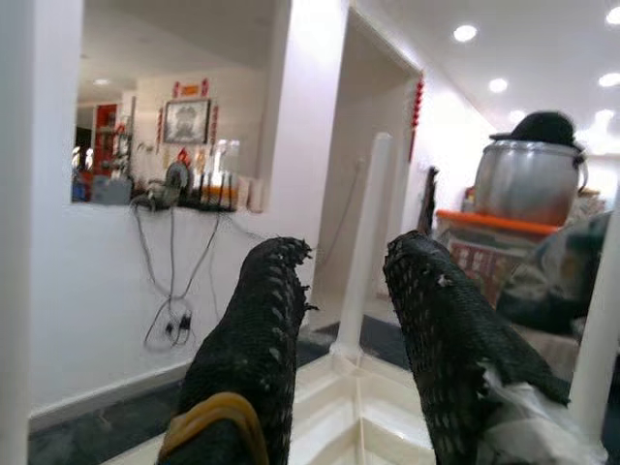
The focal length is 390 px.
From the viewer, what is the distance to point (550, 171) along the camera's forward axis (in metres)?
0.967

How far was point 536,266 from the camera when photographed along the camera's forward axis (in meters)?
0.947

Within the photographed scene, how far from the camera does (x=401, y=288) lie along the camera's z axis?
0.086 m

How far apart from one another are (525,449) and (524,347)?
20 mm

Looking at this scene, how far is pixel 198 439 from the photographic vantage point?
0.257ft

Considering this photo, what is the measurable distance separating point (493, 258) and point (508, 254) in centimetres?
3.7

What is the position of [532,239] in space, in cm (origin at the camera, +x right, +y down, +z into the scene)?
(54.9, 3.0, 96.3)

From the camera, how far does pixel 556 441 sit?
6.9cm

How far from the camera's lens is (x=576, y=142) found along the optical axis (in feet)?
3.286

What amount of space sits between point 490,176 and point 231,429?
3.624ft

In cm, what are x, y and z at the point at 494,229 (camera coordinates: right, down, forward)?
(48.0, 0.4, 101.8)

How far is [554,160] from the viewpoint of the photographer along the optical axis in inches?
38.01

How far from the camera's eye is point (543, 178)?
0.970 metres

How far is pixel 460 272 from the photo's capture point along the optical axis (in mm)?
79

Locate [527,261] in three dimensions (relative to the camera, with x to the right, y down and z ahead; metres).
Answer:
(0.534, 0.083, 0.958)
